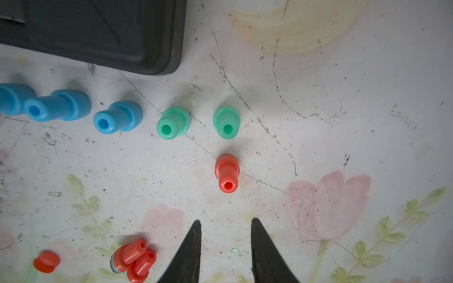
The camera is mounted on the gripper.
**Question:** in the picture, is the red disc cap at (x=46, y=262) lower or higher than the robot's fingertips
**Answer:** Lower

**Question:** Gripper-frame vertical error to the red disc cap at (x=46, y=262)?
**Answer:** Down by 14.3cm

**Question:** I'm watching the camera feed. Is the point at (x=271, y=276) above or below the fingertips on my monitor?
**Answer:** Below

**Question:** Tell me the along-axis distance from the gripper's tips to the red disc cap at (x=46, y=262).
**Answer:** Approximately 5.4cm

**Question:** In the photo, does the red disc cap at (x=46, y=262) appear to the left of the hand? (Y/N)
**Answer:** Y

